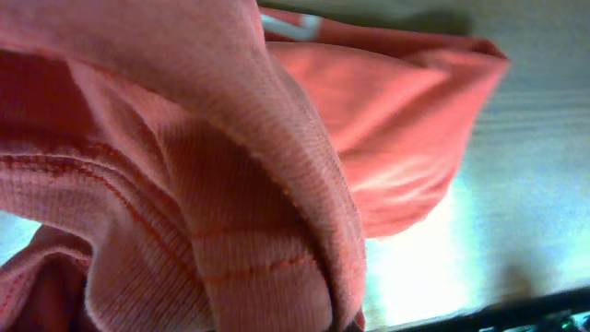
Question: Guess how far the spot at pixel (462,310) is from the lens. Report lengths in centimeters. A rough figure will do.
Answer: Around 44 cm

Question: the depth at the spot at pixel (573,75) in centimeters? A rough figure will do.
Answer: Around 26 cm

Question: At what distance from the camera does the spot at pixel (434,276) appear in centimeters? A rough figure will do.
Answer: Around 38 cm

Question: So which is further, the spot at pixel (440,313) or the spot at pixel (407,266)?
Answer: The spot at pixel (440,313)

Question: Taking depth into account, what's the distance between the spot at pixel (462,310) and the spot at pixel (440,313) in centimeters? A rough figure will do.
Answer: Around 4 cm

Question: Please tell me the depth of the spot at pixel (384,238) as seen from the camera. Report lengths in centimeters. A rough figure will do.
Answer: Around 32 cm

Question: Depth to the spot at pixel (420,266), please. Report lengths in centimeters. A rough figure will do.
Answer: Around 36 cm

